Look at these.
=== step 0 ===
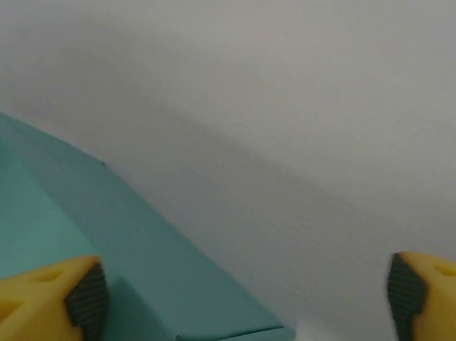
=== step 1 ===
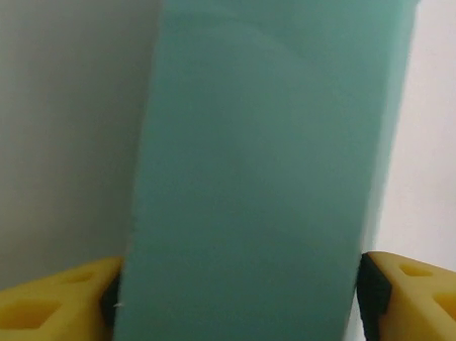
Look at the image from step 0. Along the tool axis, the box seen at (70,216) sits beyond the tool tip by 25 mm.
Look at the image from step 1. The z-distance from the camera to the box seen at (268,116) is 66 mm.
